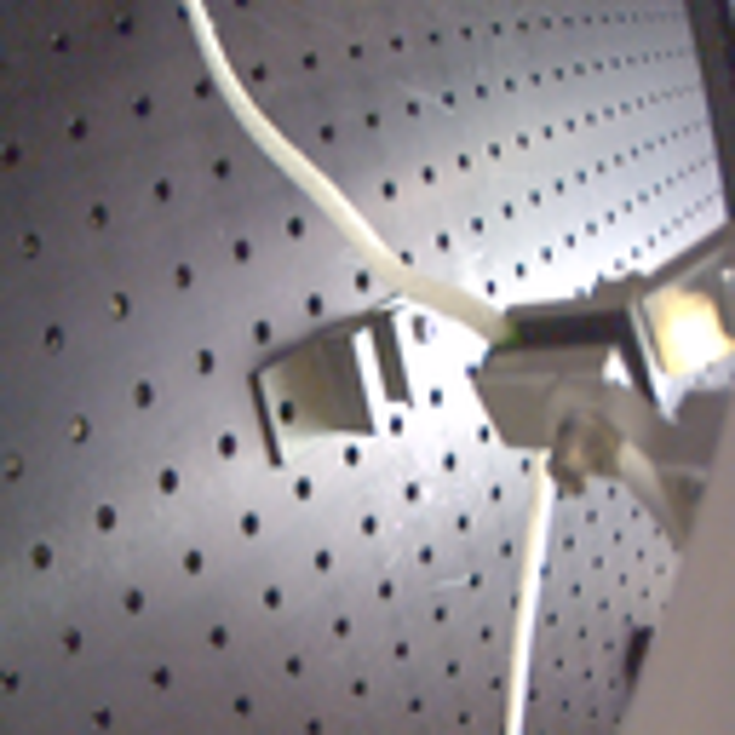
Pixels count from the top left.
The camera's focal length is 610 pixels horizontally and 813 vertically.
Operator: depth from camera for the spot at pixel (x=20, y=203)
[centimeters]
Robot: 17.3 cm
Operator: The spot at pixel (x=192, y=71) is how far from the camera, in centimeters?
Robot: 20.7 cm
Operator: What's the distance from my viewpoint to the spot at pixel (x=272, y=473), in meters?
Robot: 0.227 m
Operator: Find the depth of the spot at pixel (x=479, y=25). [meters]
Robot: 0.293 m
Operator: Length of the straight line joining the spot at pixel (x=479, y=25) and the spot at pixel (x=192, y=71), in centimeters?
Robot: 15.9 cm
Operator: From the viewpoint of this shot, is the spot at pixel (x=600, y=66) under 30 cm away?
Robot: No
